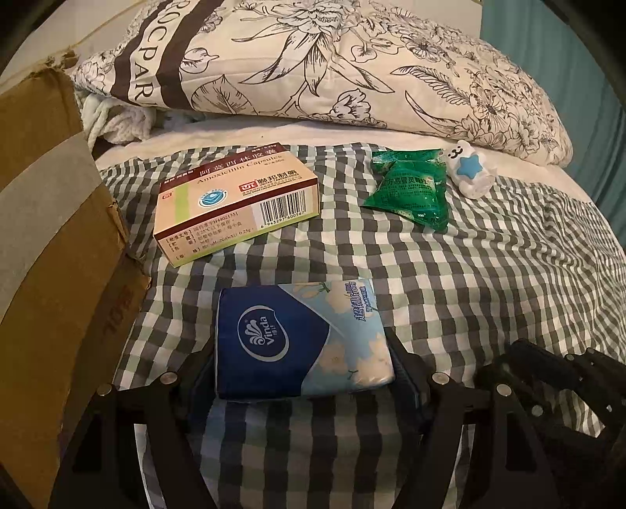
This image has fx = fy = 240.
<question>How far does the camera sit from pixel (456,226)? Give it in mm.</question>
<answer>161 millimetres</answer>
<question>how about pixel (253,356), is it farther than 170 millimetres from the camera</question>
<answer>no</answer>
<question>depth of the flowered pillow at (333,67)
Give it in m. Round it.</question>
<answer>0.21 metres</answer>
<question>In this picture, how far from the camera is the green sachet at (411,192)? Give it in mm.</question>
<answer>159 millimetres</answer>
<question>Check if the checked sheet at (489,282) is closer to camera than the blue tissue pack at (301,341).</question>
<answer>no</answer>
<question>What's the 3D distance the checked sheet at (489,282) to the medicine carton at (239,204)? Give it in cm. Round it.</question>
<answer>17 centimetres</answer>
